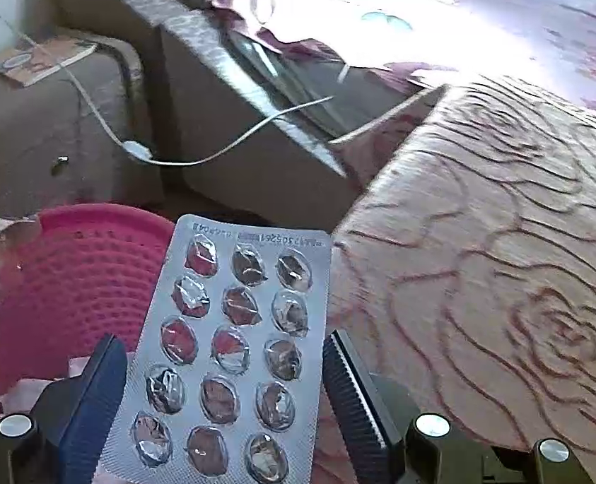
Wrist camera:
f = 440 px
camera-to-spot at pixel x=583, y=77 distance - 28 inches
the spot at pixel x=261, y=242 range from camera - 6 inches
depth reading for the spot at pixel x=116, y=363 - 4 inches
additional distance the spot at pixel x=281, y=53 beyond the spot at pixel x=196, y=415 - 25 inches
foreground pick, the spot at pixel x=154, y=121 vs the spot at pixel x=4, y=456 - the spot at pixel x=4, y=456
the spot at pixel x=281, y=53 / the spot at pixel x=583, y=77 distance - 25 inches
